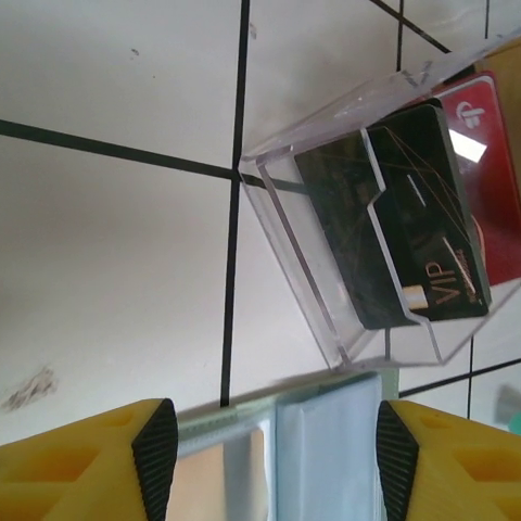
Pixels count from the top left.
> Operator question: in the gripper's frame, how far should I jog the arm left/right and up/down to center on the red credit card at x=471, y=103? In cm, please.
Right: 7.3 cm, up: 5.5 cm.
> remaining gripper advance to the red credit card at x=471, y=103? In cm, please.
10.1 cm.
